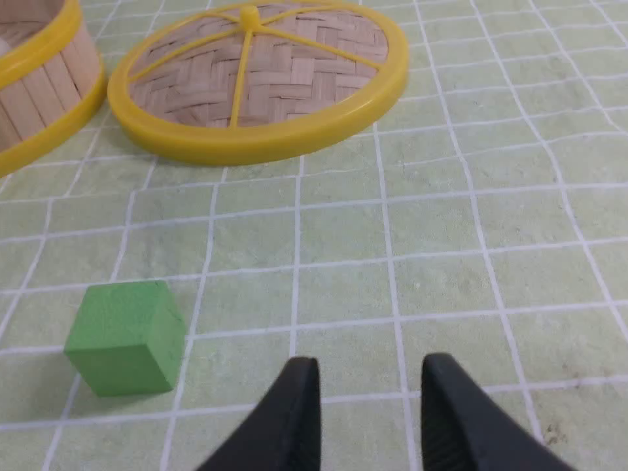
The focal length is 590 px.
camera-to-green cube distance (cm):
23.5
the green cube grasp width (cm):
5.0
